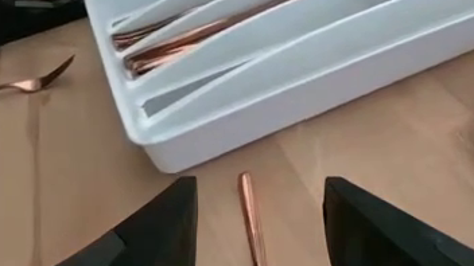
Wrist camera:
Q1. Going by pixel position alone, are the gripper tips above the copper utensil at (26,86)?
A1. no

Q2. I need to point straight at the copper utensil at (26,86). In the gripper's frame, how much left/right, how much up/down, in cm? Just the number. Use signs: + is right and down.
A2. -21.8, 7.6

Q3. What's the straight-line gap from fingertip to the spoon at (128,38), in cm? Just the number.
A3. 38.4

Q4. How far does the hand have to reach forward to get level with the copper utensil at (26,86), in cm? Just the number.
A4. 34.6

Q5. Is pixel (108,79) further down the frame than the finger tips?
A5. no

